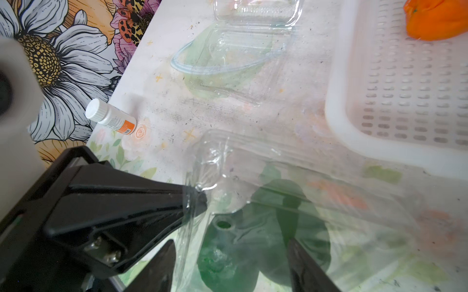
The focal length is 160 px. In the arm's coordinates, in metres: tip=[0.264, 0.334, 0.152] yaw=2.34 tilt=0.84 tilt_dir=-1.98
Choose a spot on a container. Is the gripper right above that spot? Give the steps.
Container: pixel (397, 105)
Going straight down, the gripper lands at: (271, 222)
Gap right in the picture ≈ 0.158 m
Gap up in the picture ≈ 0.129 m
Picture right, in the arm's axes = (cos(yaw), sin(yaw)) = (cos(2.34), sin(2.34)) = (-0.696, 0.718)
Picture up, in the arm's axes = (-sin(yaw), cos(yaw)) = (-0.718, -0.696)
Move = gap right × picture right + gap up × picture up = 0.158 × (-0.696, 0.718) + 0.129 × (-0.718, -0.696) = (-0.203, 0.024) m
Goal = tip + move = (0.264, 0.334) + (-0.203, 0.024) = (0.061, 0.358) m
Distance to move = √((-0.203)² + 0.024²) = 0.204 m
Lined up (within 0.02 m)? 0.204 ≥ 0.02, so no
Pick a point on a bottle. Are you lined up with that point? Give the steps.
Bottle: pixel (101, 113)
Going straight down, the gripper lands at: (271, 222)
Gap right in the picture ≈ -0.290 m
Gap up in the picture ≈ 0.174 m
Picture right, in the arm's axes = (cos(yaw), sin(yaw)) = (cos(2.34), sin(2.34)) = (-0.696, 0.718)
Picture up, in the arm's axes = (-sin(yaw), cos(yaw)) = (-0.718, -0.696)
Move = gap right × picture right + gap up × picture up = -0.290 × (-0.696, 0.718) + 0.174 × (-0.718, -0.696) = (0.077, -0.329) m
Goal = tip + move = (0.264, 0.334) + (0.077, -0.329) = (0.341, 0.005) m
Distance to move = √(0.077² + (-0.329)²) = 0.338 m
Lined up (within 0.02 m)? 0.338 ≥ 0.02, so no
